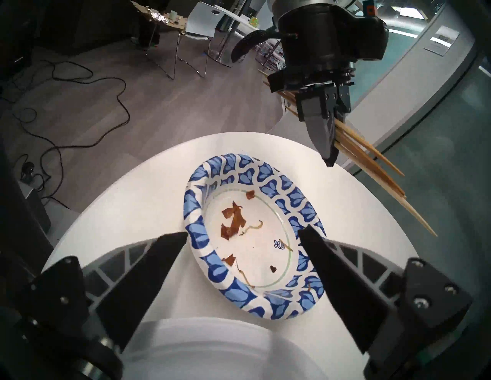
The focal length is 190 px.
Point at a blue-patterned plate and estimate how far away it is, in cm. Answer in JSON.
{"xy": [271, 280], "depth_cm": 19.8}
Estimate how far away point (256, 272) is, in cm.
19.5
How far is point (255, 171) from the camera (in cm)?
25.0
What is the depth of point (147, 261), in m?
0.078
